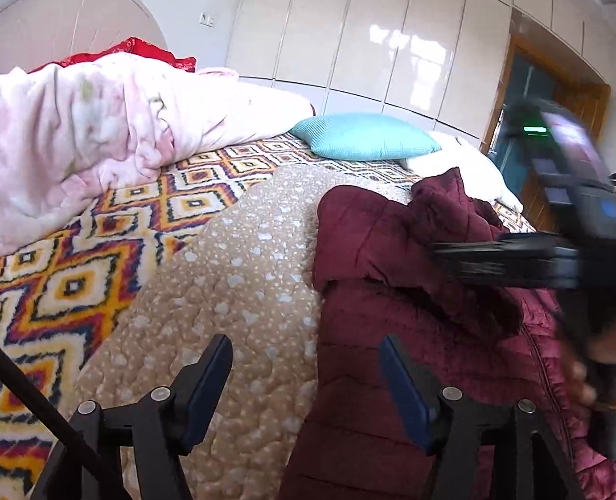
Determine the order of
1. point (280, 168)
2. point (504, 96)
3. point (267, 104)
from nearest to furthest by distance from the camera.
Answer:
point (280, 168)
point (267, 104)
point (504, 96)

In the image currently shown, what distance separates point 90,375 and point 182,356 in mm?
79

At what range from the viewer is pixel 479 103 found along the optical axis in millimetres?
1632

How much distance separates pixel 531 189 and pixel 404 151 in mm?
2793

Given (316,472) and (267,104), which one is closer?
(316,472)

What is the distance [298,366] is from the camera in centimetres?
19.5

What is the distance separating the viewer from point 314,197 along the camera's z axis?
0.48 m

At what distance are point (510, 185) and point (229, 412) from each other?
12.051 feet

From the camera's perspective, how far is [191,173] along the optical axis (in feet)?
1.68

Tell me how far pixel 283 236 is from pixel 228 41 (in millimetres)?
2191

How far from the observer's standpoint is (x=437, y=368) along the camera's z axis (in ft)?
0.62

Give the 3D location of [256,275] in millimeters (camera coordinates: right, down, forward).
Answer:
(-51, 26, 272)

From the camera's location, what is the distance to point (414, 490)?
10.3 cm

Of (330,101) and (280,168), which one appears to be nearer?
(280,168)

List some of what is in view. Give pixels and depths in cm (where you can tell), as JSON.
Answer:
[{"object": "patterned blanket", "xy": [64, 282]}, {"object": "teal pillow", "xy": [367, 137], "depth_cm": 75.9}, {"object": "maroon jacket", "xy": [399, 326], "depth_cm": 21.8}, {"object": "bed", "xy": [238, 290], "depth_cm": 24.8}, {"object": "pink quilt", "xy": [55, 148]}]

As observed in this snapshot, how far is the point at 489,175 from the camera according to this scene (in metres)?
0.79

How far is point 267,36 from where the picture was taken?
161.9 centimetres

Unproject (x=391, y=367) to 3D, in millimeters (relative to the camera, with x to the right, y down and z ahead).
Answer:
(33, 46, 97)
